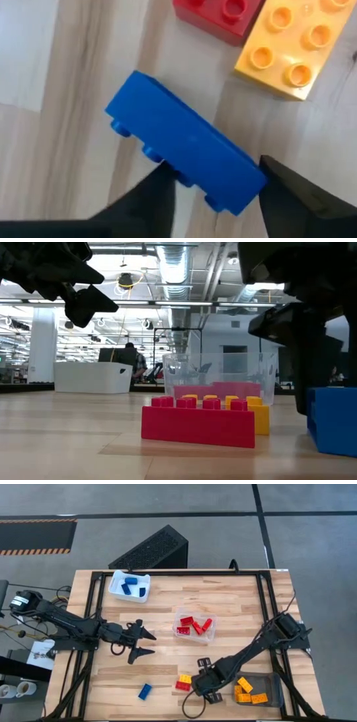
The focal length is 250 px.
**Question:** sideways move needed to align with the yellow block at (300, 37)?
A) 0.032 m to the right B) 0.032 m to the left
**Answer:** A)

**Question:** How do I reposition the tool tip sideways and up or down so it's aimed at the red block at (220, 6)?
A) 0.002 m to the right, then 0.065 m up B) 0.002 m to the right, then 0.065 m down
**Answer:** A)

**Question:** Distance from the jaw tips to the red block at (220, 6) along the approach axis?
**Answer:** 0.011 m

